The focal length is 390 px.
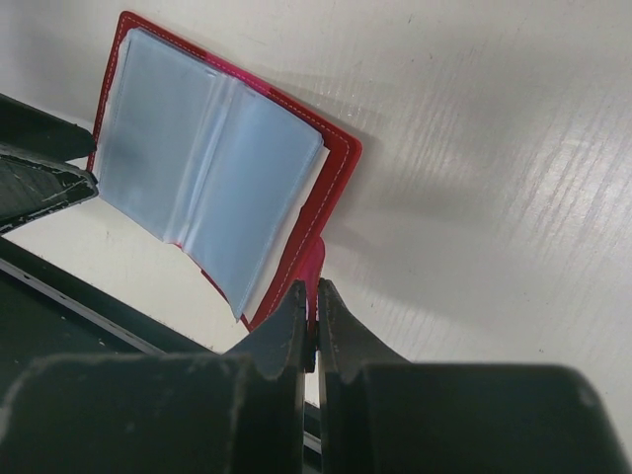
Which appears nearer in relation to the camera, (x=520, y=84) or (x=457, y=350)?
(x=520, y=84)

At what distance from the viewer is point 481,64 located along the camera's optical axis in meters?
0.14

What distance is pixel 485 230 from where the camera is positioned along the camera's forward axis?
0.519ft

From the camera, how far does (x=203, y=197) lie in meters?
0.20

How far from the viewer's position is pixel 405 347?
18.3cm

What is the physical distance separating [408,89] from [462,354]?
11.8 centimetres

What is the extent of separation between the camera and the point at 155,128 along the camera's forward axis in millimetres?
198

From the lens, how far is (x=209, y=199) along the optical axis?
0.637ft

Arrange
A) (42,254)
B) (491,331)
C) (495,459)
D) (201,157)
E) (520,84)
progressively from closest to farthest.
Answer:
(495,459) → (520,84) → (491,331) → (201,157) → (42,254)

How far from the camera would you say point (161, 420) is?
30 millimetres

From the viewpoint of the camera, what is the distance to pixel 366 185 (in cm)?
17.2

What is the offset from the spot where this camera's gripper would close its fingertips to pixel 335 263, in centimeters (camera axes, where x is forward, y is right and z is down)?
(3.7, 1.0, -0.7)

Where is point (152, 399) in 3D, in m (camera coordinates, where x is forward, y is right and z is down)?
(0.031, -0.014, 0.013)

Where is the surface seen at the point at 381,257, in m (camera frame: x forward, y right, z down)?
(0.178, 0.030, 0.007)

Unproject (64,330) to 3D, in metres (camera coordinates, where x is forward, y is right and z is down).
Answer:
(0.281, -0.186, 0.065)

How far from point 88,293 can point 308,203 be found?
0.614ft

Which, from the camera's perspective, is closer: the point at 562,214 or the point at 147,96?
the point at 562,214

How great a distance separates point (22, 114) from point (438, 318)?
0.739 ft

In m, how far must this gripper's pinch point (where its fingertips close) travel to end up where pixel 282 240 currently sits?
0.04

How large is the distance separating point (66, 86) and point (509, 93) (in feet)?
0.79

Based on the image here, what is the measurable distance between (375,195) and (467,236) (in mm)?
43

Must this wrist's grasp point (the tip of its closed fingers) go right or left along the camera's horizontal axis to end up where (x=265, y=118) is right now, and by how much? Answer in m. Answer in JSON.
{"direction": "left", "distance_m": 0.022}

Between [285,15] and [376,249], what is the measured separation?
0.11 metres

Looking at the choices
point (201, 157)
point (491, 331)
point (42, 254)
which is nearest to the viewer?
point (491, 331)

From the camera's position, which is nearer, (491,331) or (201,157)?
(491,331)

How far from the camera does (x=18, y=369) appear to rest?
31.2 centimetres

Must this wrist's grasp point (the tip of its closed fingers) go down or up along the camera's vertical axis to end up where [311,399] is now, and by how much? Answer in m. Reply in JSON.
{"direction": "down", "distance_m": 0.026}
